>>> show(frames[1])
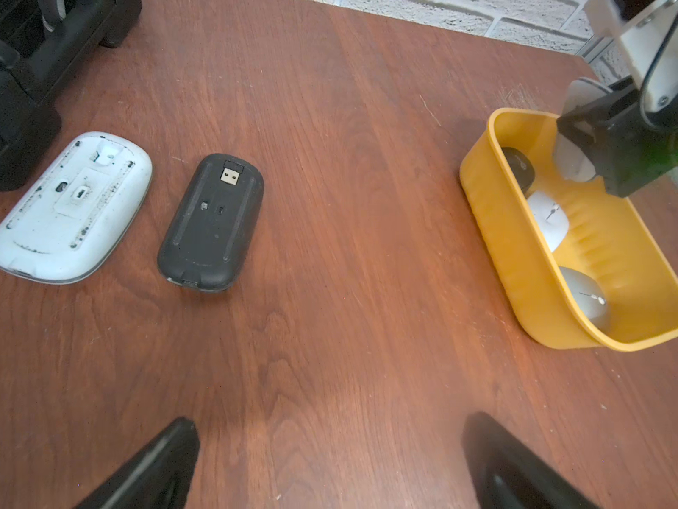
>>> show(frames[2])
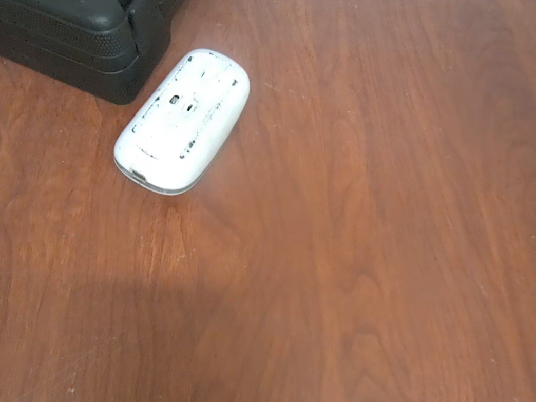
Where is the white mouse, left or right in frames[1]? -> Right.
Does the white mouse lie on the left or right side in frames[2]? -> Left.
